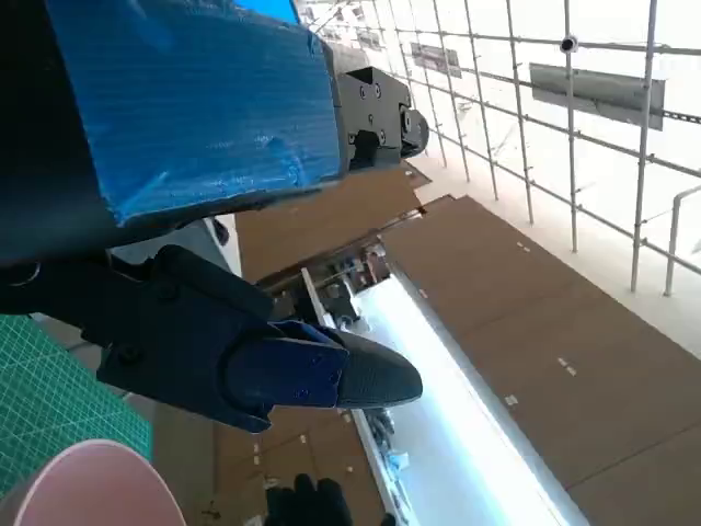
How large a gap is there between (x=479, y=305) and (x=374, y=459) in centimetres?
117.0

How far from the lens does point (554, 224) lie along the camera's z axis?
3704 mm

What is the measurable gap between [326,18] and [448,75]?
1620 mm

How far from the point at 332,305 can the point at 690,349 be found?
2.315m

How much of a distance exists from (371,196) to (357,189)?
0.587ft

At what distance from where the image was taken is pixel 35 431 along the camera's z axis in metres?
0.378

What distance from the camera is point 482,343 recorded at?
243.6 cm

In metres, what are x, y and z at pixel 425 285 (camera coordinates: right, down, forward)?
(0.537, 0.140, 3.038)

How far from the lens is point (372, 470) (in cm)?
199.5

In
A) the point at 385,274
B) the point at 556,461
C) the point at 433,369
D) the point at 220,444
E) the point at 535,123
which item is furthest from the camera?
the point at 385,274

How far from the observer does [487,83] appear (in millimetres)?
3820

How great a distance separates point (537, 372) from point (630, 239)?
1542 mm

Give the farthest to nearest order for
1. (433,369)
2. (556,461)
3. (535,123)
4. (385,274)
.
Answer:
(385,274) > (535,123) > (433,369) > (556,461)

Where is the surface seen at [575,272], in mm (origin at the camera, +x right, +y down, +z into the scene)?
(1394, 41, 2632)

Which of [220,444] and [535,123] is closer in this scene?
[220,444]

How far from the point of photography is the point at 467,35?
3.745m

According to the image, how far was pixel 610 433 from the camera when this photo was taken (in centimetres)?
179.4

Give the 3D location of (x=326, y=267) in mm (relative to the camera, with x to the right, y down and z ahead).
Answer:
(-226, 24, 4369)

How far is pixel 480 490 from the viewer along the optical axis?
6.925 ft

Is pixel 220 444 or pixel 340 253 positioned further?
pixel 340 253

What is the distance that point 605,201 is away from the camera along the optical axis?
305.1 cm

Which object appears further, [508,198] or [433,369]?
[508,198]

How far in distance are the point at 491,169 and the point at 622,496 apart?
3285 mm
